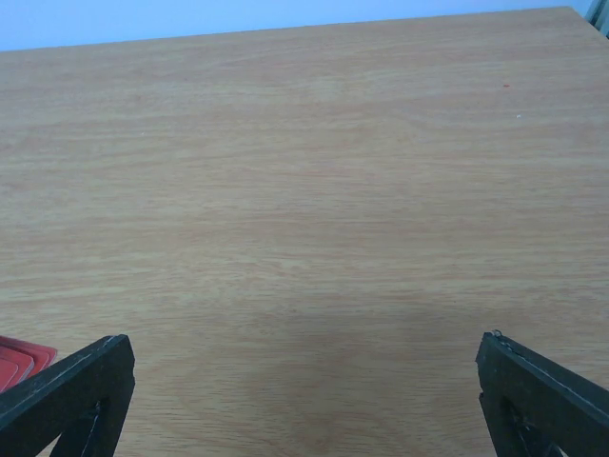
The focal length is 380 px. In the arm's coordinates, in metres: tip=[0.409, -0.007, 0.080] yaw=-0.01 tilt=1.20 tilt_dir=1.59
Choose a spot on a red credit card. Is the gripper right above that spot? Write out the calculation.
Red credit card: pixel (43, 354)
Spot straight below the gripper: (316, 429)
Gap right in the picture ≈ -0.125 m
Gap up in the picture ≈ 0.032 m
Picture right, in the arm's axes = (cos(yaw), sin(yaw)) = (cos(-0.01), sin(-0.01)) = (1.000, -0.010)
Picture up, in the arm's axes = (-sin(yaw), cos(yaw)) = (0.010, 1.000)
Move = gap right · picture right + gap up · picture up = -0.125 · (1.000, -0.010) + 0.032 · (0.010, 1.000) = (-0.125, 0.033) m
Target = tip + move = (0.409, -0.007) + (-0.125, 0.033) = (0.284, 0.026) m
Distance to move = √((-0.125)² + 0.033²) = 0.129 m
Lined up (within 0.02 m)? 0.129 ≥ 0.02, so no
